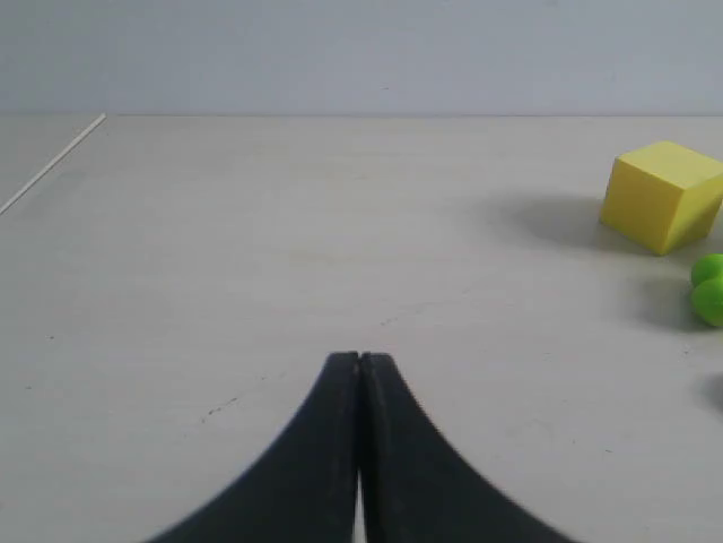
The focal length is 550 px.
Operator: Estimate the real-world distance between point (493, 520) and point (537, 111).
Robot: 63.9 cm
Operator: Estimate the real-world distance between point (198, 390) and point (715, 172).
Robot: 39.0 cm
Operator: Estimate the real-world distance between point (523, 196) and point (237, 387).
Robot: 30.7 cm
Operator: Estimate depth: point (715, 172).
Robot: 41.0 cm
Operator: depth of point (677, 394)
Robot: 32.4 cm
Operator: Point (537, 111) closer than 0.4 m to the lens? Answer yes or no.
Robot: No
